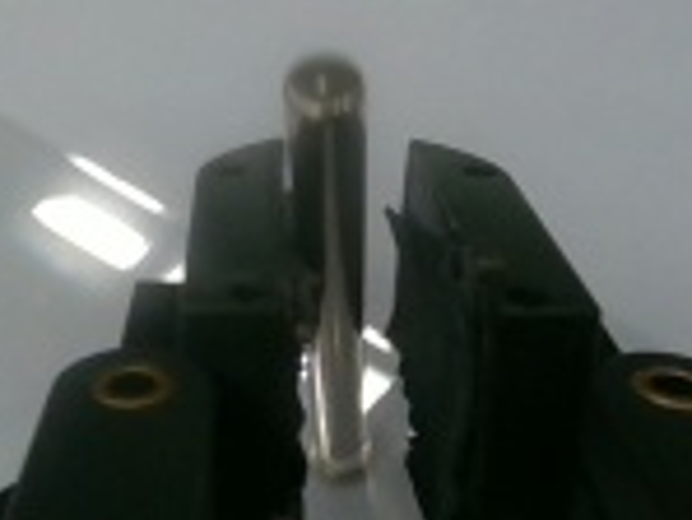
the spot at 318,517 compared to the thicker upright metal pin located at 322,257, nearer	thicker upright metal pin located at 322,257
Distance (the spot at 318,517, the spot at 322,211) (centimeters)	4.1
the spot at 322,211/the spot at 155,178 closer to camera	spot at 322,211
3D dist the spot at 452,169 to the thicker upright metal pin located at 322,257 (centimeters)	1.5
